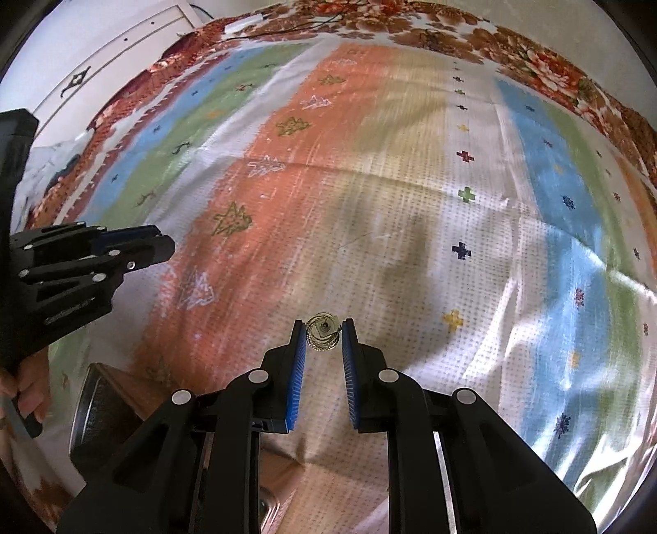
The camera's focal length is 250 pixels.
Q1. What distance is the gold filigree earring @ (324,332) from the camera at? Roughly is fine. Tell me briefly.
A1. About 5 in from the camera.

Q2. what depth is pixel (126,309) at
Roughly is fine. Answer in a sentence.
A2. It's about 7 in away.

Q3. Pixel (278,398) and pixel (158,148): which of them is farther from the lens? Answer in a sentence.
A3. Pixel (158,148), it's more distant.

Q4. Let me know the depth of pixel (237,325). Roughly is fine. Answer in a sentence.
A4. Pixel (237,325) sits about 7 in away.

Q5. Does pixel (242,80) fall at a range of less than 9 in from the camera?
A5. No.

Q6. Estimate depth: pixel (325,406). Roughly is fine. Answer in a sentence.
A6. Its depth is about 6 in.

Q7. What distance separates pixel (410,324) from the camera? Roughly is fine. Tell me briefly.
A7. 6 in, roughly.

